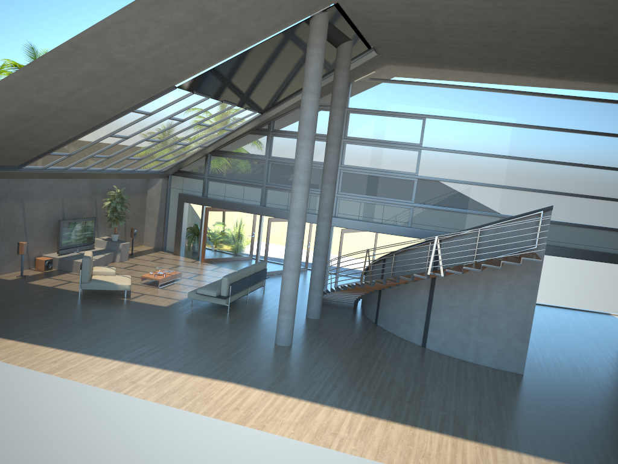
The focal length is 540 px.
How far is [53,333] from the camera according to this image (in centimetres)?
1074

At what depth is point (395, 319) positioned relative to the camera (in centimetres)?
1315

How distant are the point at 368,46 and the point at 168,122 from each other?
5.56 m

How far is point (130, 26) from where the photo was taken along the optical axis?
8459 mm

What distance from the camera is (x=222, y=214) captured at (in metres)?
19.2

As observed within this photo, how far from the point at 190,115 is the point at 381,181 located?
6.32 metres

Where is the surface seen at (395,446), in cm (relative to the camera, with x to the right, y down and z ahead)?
(126, 315, 785)

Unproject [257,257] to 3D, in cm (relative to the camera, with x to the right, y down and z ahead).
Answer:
(-178, 88, 1842)

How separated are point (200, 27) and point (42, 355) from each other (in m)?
6.48

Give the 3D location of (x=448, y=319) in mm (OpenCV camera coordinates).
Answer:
(3129, 1962, 12040)

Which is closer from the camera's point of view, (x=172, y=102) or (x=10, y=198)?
(x=172, y=102)

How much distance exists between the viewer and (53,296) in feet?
42.9

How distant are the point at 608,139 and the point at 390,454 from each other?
1264cm

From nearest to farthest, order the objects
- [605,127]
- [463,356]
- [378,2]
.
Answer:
[378,2] < [463,356] < [605,127]

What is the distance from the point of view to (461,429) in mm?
8617

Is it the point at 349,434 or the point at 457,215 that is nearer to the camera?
the point at 349,434

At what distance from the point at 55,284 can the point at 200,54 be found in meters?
7.58

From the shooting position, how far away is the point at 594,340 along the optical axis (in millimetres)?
14722

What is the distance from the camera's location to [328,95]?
674 inches

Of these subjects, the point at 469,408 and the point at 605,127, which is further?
the point at 605,127

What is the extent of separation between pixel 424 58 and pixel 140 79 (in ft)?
26.0

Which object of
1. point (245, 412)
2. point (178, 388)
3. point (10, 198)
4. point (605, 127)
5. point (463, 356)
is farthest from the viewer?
point (605, 127)

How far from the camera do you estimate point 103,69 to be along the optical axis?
958 cm
